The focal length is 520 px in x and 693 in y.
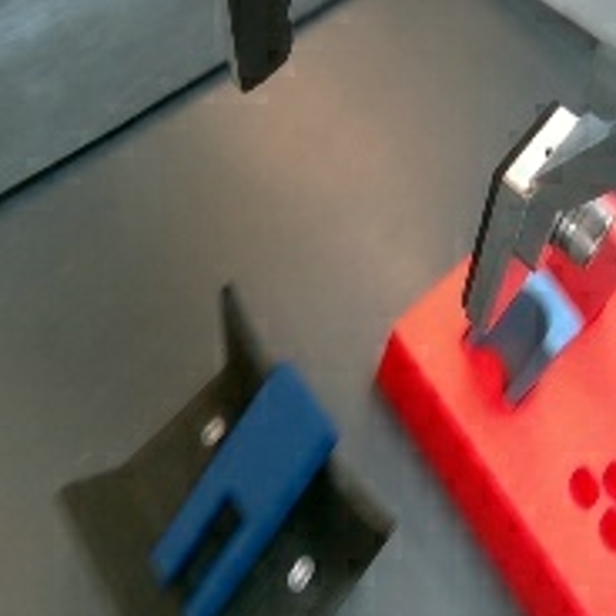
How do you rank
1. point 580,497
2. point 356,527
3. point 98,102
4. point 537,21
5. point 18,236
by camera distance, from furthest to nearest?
point 537,21
point 98,102
point 18,236
point 580,497
point 356,527

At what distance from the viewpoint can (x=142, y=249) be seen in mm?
357

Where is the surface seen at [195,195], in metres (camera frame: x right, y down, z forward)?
(-0.080, -0.061, 0.377)

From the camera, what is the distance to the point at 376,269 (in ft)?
1.204

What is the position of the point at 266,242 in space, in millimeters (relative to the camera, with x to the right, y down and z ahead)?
(-29, -35, 368)

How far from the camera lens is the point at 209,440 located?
300 millimetres

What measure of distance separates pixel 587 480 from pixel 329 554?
0.140 meters

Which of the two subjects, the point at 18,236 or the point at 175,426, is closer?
the point at 175,426

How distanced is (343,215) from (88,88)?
0.638ft

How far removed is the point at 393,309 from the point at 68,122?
9.75 inches

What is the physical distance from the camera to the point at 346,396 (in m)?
0.329

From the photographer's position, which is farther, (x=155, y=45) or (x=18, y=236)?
(x=155, y=45)

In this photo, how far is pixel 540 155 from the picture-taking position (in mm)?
104

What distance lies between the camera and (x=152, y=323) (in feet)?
1.106

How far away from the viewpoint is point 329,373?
33.5 centimetres

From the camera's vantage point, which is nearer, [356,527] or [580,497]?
[356,527]

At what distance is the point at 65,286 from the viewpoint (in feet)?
1.122

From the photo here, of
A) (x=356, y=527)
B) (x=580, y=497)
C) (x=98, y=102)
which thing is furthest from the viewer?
(x=98, y=102)

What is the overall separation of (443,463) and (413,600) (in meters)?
0.058

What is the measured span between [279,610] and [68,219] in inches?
9.27

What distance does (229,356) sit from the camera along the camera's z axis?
305 mm

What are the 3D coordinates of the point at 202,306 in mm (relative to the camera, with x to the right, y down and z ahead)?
(-68, -1, 344)
